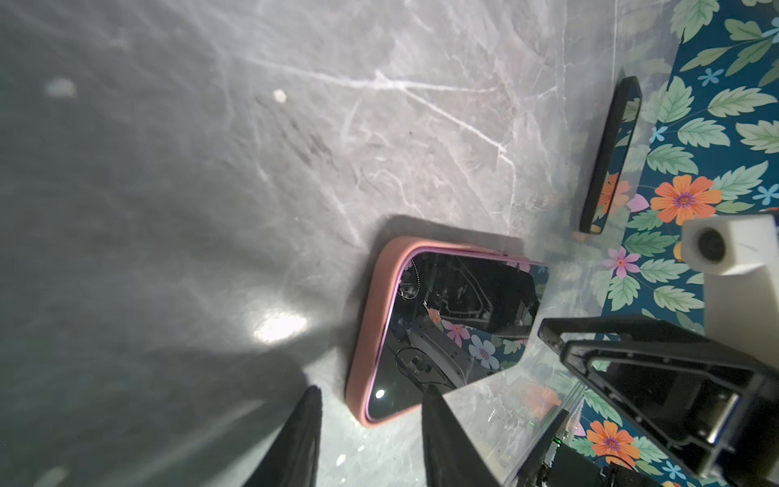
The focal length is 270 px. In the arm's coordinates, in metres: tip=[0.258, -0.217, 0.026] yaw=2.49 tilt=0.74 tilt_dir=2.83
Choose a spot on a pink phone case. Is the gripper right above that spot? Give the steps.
Pink phone case: at (404, 247)
Going straight down, the gripper lands at: (354, 388)
Gap right in the image ≈ 0.021 m
Gap up in the image ≈ 0.048 m
Image right, in the arm's axes = (cos(yaw), sin(yaw)) = (cos(2.49), sin(2.49)) = (-0.795, 0.606)
Image up, in the arm's axes = (-sin(yaw), cos(yaw)) = (-0.606, -0.795)
Move = gap right · image right + gap up · image up = 0.021 · (-0.795, 0.606) + 0.048 · (-0.606, -0.795) = (-0.046, -0.025) m
Target = tip + move = (0.258, -0.217) + (-0.046, -0.025) = (0.212, -0.242) m
Distance to move = √((-0.046)² + (-0.025)²) = 0.052 m
Lined up (within 0.02 m)? 0.052 ≥ 0.02, so no
